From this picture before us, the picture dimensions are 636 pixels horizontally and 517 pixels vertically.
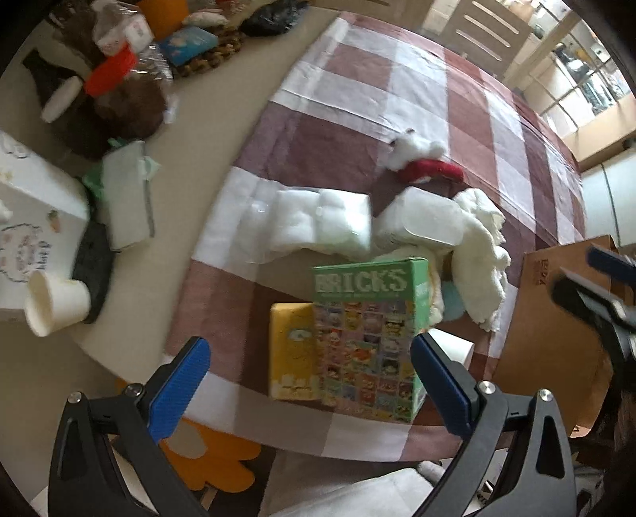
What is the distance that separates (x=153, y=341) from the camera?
0.22m

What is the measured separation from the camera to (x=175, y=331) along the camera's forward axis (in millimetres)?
223

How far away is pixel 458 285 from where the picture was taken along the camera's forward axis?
0.22 meters

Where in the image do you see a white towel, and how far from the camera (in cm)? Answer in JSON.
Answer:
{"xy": [479, 255], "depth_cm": 19.3}

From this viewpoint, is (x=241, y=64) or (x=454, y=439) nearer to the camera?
(x=454, y=439)

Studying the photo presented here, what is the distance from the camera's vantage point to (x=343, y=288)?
0.16 metres

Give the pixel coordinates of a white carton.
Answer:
[24, 223]

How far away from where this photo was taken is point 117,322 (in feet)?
0.72

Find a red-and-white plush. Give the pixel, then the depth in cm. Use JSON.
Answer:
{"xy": [425, 163], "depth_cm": 22.8}

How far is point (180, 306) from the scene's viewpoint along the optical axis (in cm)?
22.7

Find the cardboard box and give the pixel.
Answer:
(557, 342)

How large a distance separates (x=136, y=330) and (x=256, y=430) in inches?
6.98

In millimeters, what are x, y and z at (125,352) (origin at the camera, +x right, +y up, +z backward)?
(-225, -104, -217)

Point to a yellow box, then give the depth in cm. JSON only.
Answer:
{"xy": [292, 352], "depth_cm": 19.1}

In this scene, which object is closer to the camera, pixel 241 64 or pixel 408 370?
pixel 408 370

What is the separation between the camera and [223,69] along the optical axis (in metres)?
0.27

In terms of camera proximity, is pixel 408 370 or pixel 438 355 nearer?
pixel 438 355

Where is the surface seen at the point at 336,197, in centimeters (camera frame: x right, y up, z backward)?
(2.2, 6.3, -22.2)

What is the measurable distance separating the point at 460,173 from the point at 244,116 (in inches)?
11.08

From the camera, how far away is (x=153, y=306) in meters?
0.23

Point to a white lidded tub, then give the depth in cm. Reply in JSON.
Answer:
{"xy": [421, 223], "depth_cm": 18.3}

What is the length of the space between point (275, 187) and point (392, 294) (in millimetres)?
174

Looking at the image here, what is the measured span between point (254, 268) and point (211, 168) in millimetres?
130
